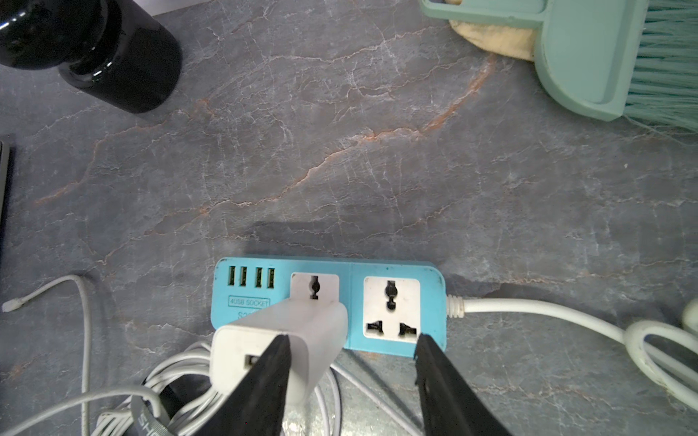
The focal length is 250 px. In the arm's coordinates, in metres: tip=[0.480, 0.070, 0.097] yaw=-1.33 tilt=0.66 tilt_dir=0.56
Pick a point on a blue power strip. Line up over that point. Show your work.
Blue power strip: at (258, 286)
Going straight down, the gripper lands at: (370, 319)
Gap right in the picture ≈ -0.078 m
Gap up in the picture ≈ 0.014 m
Picture right, in the arm's axes = (cos(yaw), sin(yaw)) = (cos(-1.33), sin(-1.33)) = (0.238, -0.971)
Picture up, in the arm's axes = (-sin(yaw), cos(yaw)) = (0.971, 0.238)
Move = gap right × picture right + gap up × picture up = -0.078 × (0.238, -0.971) + 0.014 × (0.971, 0.238) = (-0.005, 0.079) m
Target = tip + move = (0.480, 0.070) + (-0.005, 0.079) = (0.475, 0.149) m
Length of the move = √((-0.005)² + 0.079²) = 0.079 m
Lined up before the move (within 0.02 m)? 0.079 ≥ 0.02, so no
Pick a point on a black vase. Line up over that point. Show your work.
Black vase: at (115, 53)
Going straight down, the gripper lands at: (370, 319)
Gap right in the picture ≈ -0.213 m
Gap up in the picture ≈ 0.188 m
Picture right, in the arm's axes = (cos(yaw), sin(yaw)) = (cos(-1.33), sin(-1.33)) = (0.238, -0.971)
Picture up, in the arm's axes = (-sin(yaw), cos(yaw)) = (0.971, 0.238)
Move = gap right × picture right + gap up × picture up = -0.213 × (0.238, -0.971) + 0.188 × (0.971, 0.238) = (0.132, 0.252) m
Target = tip + move = (0.480, 0.070) + (0.132, 0.252) = (0.612, 0.322) m
Length of the move = √(0.132² + 0.252²) = 0.284 m
Lined up before the move (within 0.02 m)? 0.284 ≥ 0.02, so no
